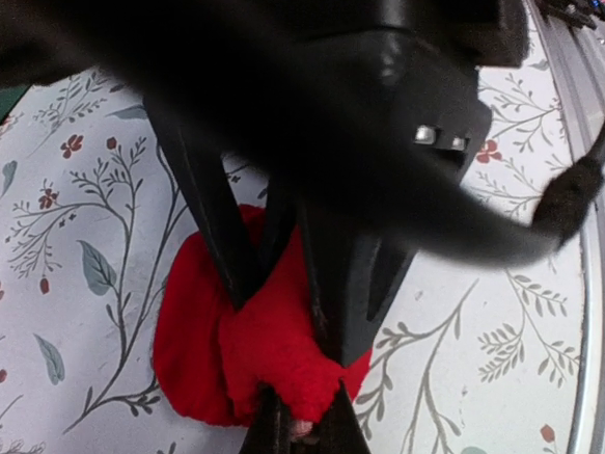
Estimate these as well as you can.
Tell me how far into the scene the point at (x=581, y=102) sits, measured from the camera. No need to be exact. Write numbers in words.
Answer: nineteen centimetres
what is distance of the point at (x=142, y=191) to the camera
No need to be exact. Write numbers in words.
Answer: fifteen centimetres
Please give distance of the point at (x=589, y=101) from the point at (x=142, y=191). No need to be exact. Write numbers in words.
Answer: thirty centimetres
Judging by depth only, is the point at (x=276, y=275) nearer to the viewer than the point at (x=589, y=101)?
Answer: yes
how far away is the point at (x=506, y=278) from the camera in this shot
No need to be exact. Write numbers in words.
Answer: thirteen centimetres
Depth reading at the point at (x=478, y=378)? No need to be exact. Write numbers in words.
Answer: eleven centimetres
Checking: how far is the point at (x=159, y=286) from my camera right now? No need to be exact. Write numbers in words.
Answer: thirteen centimetres
